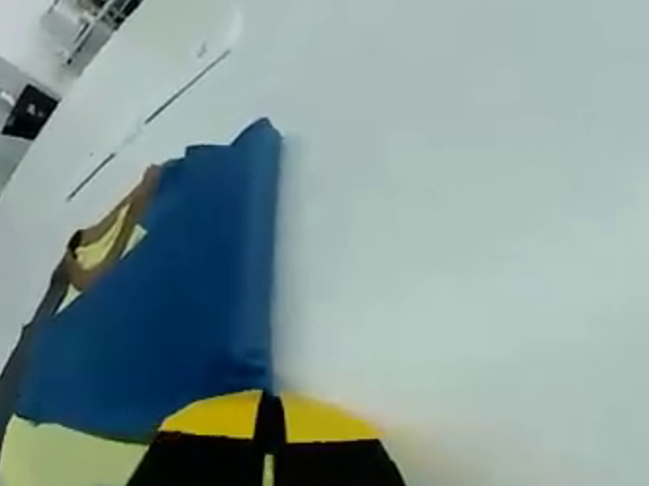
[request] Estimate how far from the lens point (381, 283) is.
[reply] The estimated depth of point (381, 283) from the camera is 13.9 cm.
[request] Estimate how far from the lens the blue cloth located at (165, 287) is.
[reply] The estimated depth of the blue cloth located at (165, 287) from the camera is 19.1 cm.
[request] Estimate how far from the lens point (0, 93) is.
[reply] The estimated depth of point (0, 93) from the camera is 194.8 cm.
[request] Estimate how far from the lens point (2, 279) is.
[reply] The estimated depth of point (2, 279) from the camera is 58.4 cm.
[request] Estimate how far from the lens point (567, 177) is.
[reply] The estimated depth of point (567, 177) from the camera is 11.0 cm.
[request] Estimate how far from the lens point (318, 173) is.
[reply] The estimated depth of point (318, 173) from the camera is 17.9 cm.
